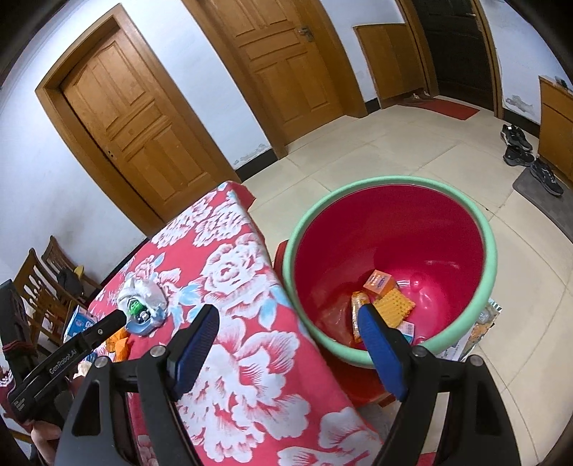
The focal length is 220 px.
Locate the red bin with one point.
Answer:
[491,251]

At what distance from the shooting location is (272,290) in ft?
0.673

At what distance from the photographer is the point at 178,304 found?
0.258 metres

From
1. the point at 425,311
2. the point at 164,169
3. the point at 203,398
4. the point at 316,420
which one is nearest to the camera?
the point at 316,420

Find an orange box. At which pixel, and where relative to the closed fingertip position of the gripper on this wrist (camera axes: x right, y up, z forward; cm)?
[380, 283], offset (17.5, -2.9, 25.7)

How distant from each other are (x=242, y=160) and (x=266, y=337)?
1.696 metres

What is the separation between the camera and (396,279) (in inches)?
16.16

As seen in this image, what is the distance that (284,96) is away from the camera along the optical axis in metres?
1.591

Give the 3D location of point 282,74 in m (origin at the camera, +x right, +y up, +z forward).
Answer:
(-0.044, 1.497, 1.445)

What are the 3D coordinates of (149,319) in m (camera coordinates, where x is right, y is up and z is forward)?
(-0.192, -0.098, 0.253)

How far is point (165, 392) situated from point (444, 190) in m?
0.305

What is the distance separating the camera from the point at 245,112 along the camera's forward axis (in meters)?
1.395

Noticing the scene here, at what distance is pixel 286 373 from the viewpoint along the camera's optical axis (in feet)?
0.488

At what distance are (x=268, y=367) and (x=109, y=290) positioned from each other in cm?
51.0

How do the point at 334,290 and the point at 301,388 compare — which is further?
the point at 334,290

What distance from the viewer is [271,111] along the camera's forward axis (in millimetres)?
1636

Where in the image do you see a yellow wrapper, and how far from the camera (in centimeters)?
(394, 308), 34.9 centimeters

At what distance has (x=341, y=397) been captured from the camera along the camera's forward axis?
12.2 centimetres

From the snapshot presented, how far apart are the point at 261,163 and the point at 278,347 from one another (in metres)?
1.735

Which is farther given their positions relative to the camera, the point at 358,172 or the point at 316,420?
the point at 358,172
